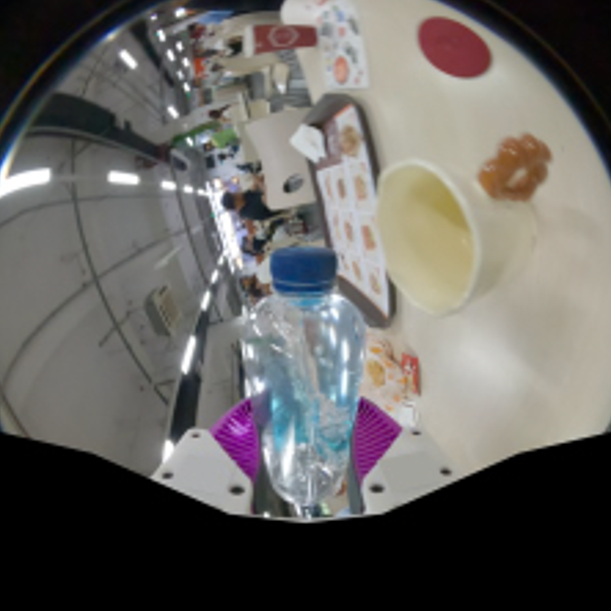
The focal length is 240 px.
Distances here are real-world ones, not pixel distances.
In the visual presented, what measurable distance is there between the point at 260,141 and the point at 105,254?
13.057 feet

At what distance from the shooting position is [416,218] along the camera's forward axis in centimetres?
14.5

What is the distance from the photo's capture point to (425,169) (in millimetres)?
92

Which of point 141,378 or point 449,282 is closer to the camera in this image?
point 449,282

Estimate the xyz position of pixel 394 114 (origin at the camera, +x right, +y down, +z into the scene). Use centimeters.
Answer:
(10.2, -21.9, 19.3)

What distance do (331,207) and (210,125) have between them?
20.841 feet

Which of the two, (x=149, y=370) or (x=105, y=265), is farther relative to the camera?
(x=149, y=370)

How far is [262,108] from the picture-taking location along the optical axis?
1.998m

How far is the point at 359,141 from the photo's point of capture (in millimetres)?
285

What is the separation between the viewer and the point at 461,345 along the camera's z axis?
0.235 metres

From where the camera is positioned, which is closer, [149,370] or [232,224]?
[149,370]

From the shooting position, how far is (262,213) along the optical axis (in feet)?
8.130

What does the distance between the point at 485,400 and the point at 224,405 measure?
264.90 inches

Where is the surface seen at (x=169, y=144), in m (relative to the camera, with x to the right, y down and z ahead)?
(-3.741, -4.396, 4.598)

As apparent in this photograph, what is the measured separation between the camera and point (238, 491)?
0.060m

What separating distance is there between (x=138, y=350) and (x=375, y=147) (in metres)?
4.603

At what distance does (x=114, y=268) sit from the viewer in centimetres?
312.0

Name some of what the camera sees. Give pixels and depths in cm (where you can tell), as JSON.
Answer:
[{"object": "white table", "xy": [521, 328]}, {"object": "pale cream paper cup", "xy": [433, 229], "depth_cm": 14.5}, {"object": "blue cap", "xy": [304, 271]}]
